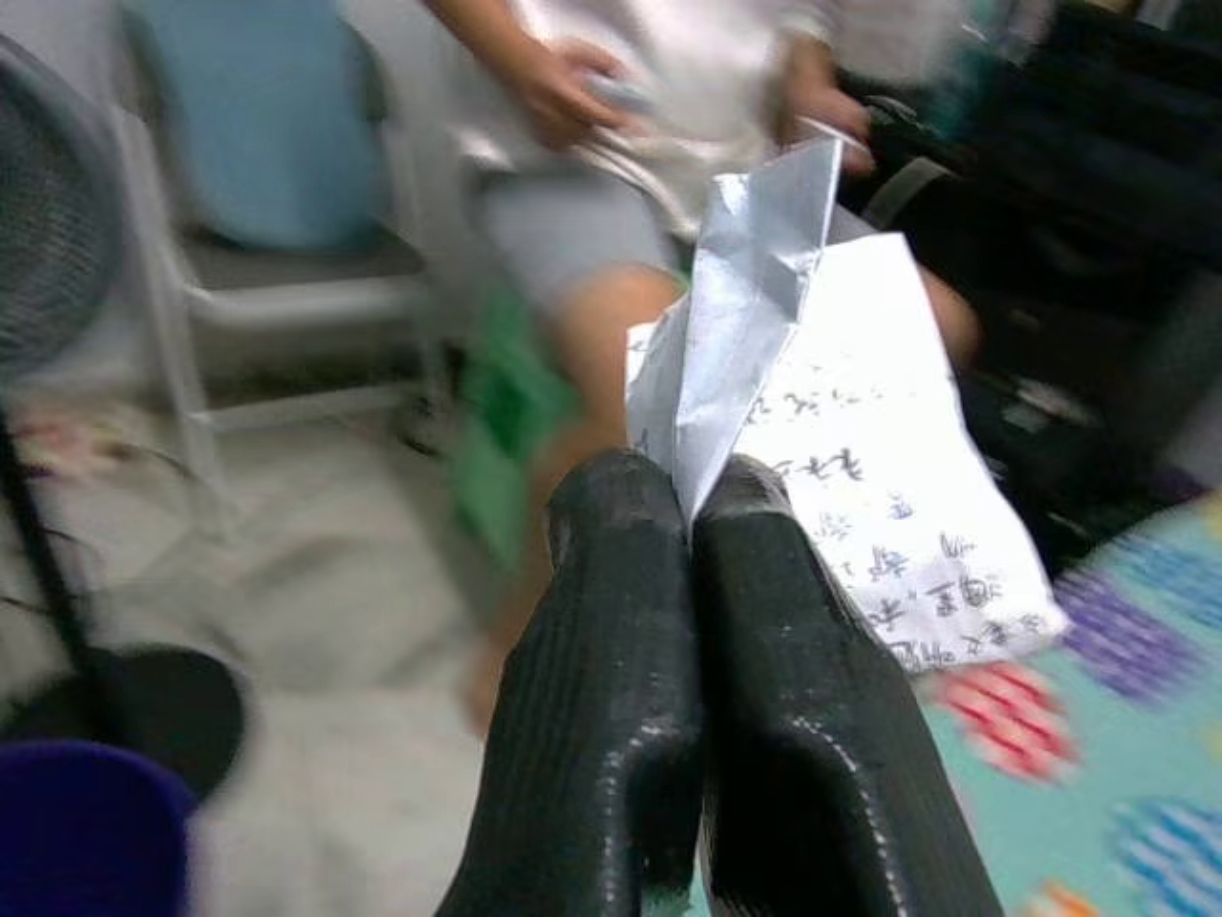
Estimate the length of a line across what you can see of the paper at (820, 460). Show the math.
True span ≈ 7.1 cm
Edge pixels: (714, 210), (909, 669)
Apparent span = √((909 - 714)² + (669 - 210)²) = 499 px
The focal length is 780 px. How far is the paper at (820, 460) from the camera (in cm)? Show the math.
Depth = focal length · true span / apparent span = 780 · 7.1 / 499 = 11.1 cm
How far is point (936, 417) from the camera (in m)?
0.12
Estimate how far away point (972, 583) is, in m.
0.11
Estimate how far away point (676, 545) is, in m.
0.07
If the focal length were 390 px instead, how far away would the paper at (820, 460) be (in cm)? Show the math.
Depth = focal length · true span / apparent span = 390 · 7.1 / 499 = 5.5 cm
